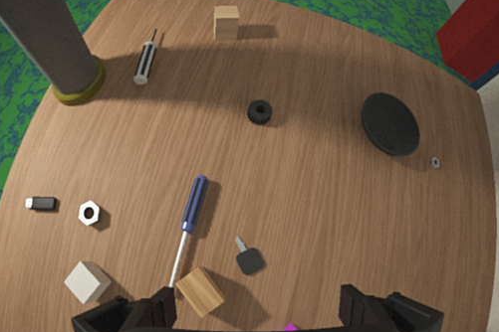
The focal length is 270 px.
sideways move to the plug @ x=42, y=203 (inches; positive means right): -11
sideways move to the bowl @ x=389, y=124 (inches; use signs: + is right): 8
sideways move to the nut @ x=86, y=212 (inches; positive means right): -8
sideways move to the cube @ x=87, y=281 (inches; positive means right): -7
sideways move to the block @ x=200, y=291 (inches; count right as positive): -2
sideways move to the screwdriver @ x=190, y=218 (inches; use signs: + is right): -3
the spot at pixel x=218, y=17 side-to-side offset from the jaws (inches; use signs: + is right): -2
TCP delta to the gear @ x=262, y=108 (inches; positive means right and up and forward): (0, 7, 8)
